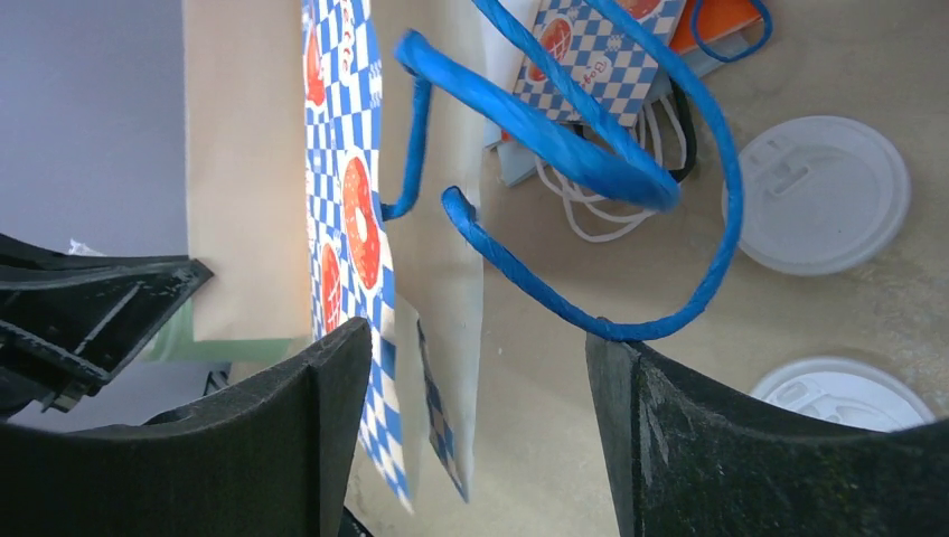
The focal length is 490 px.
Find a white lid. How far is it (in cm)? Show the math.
Position in the image: (825, 173)
Endpoints: (825, 116), (825, 273)
Apparent size = 273 - 116 = 157 px
True size ≈ 8.6 cm
Depth = focal length · true size / apparent size = 490 · 8.6 / 157 = 26.8 cm
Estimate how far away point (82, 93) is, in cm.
57.6
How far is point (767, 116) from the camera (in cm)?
31.2
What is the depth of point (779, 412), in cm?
7.7
